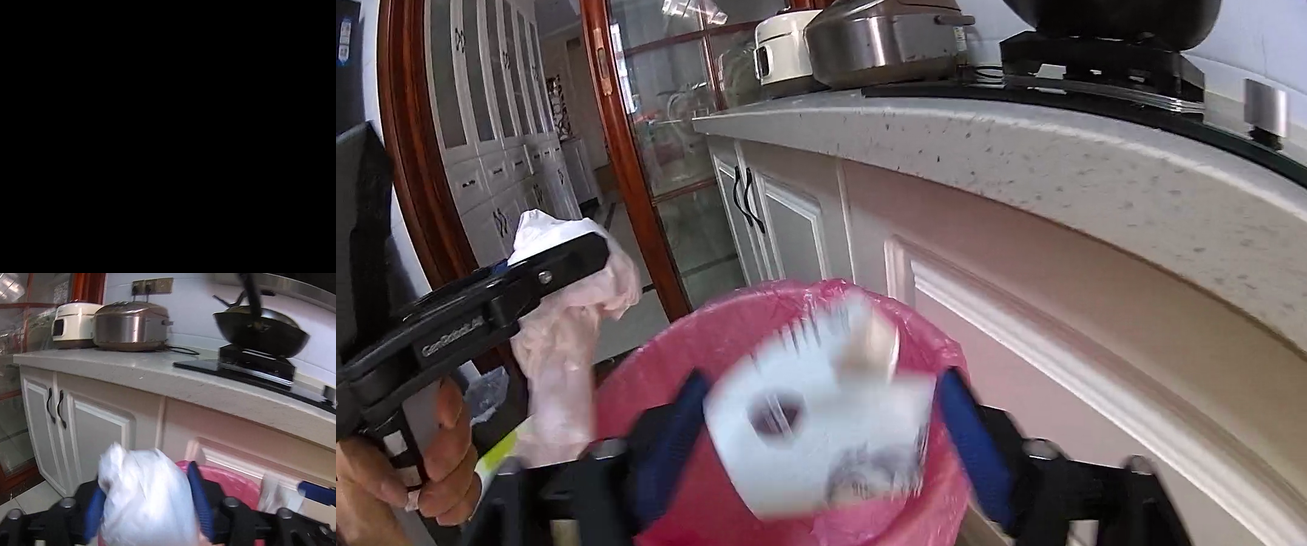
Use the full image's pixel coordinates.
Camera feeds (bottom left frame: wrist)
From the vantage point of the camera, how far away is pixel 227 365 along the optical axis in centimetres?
45.1

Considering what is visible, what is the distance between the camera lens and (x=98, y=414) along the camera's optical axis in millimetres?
452

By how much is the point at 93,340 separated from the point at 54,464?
0.56 metres

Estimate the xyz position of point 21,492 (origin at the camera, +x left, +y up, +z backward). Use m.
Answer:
(0.883, -0.500, -0.809)

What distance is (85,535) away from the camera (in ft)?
0.18

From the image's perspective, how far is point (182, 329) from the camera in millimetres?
860

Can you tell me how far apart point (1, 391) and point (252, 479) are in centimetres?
114.0

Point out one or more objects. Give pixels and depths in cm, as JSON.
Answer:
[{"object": "crumpled white plastic bag", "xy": [151, 513], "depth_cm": 7.5}, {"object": "pink-lined trash bin", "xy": [230, 485], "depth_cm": 26.7}, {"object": "cream rice cooker", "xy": [73, 321], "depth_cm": 69.1}, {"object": "pale speckled countertop", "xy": [151, 375], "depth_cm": 31.5}, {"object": "black wok", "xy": [261, 331], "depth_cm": 37.1}, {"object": "steel pressure cooker", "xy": [131, 324], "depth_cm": 60.8}]

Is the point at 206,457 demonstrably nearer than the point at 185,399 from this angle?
No

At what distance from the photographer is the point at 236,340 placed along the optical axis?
17.88 inches

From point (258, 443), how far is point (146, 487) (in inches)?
10.04

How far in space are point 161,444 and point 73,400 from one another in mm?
291

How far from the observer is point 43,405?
0.58m

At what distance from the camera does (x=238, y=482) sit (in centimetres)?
26.3

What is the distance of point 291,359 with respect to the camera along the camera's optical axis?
2.175 feet

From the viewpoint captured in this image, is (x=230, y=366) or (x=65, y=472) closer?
(x=230, y=366)

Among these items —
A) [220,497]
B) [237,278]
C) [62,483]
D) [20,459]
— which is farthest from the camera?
[20,459]

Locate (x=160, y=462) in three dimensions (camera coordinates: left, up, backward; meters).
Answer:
(0.003, -0.027, -0.094)
